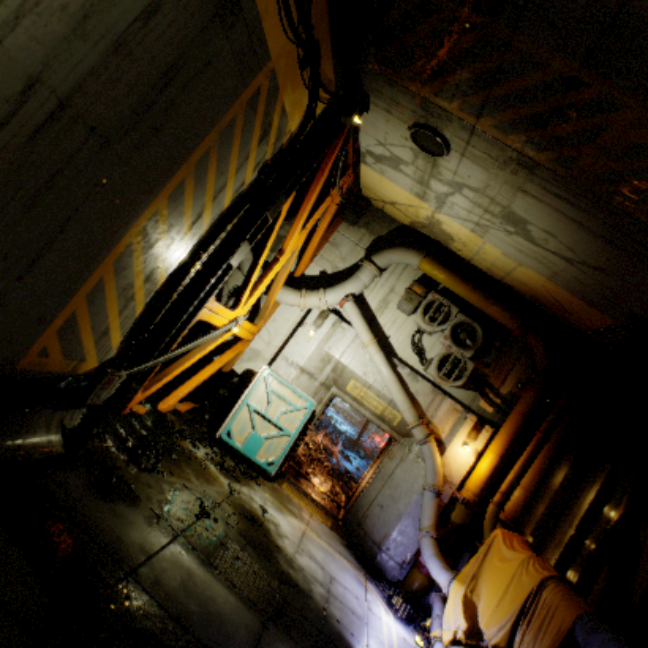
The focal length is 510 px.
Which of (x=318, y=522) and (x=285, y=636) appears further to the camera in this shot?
(x=318, y=522)

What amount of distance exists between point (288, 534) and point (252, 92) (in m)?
7.88

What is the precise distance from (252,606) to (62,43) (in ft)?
21.4

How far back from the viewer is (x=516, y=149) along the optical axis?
7361 mm

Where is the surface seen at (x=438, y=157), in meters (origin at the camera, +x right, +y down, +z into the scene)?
(2.07, -3.03, 8.82)

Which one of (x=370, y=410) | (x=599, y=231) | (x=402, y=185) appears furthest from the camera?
(x=370, y=410)

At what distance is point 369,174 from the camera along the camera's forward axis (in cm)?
1185

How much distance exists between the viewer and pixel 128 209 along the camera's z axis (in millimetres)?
5176

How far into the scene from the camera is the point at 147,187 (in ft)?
17.1

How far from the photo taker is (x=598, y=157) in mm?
6434

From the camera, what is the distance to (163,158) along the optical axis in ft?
16.7

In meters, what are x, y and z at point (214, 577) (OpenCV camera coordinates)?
(-1.37, 3.08, 6.73)

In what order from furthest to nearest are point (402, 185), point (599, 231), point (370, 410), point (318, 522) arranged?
point (370, 410), point (318, 522), point (402, 185), point (599, 231)

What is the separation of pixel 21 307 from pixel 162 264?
2029 mm

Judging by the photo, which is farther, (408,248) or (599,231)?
(408,248)

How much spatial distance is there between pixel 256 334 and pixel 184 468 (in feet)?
15.4

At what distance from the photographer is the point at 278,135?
23.0ft

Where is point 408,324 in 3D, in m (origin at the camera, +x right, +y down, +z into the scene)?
(2.17, -0.06, 13.14)

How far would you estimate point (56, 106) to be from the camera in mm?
3588

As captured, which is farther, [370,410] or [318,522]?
[370,410]

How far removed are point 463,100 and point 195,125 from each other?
4.07m

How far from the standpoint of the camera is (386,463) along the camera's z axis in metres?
13.0

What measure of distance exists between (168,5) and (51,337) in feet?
11.9
